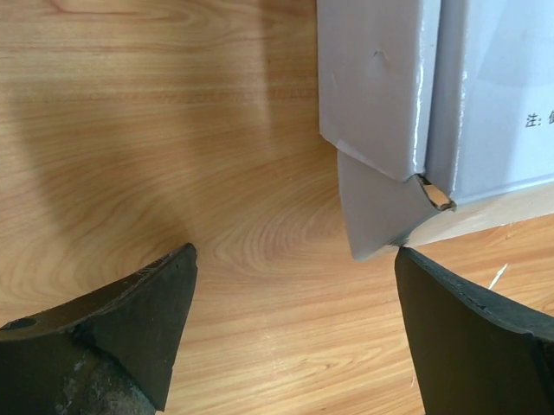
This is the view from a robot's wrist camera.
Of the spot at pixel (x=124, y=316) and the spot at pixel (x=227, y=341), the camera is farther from the spot at pixel (x=227, y=341).
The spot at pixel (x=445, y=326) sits 3.8 in from the camera.
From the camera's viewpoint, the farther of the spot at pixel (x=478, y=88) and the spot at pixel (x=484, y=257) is the spot at pixel (x=484, y=257).
